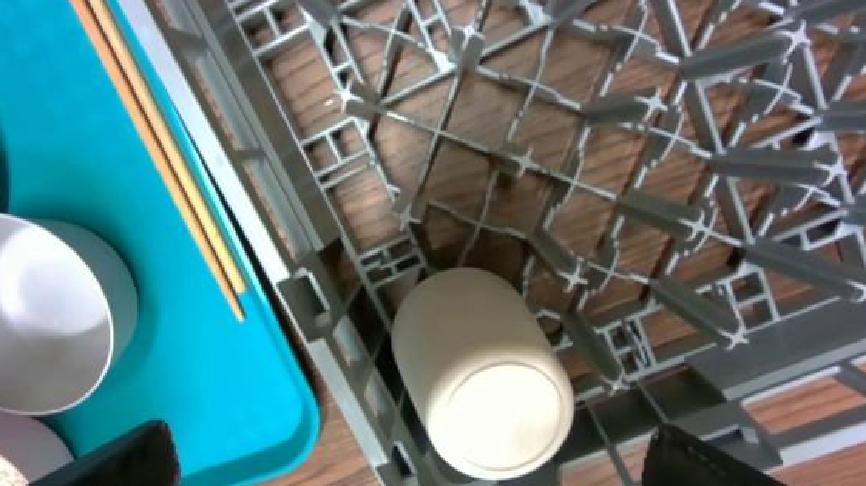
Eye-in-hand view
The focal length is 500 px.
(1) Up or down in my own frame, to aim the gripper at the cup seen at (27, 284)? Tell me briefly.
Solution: You'd move down.
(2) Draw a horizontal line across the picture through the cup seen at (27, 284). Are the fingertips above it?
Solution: No.
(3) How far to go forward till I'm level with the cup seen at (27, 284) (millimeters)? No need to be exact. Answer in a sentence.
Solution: The fingertips would come level with the cup seen at (27, 284) after a forward move of 212 mm.
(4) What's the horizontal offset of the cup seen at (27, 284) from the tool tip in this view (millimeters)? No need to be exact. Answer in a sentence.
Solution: Laterally, the cup seen at (27, 284) lies away from the gripper tips by 247 mm left.
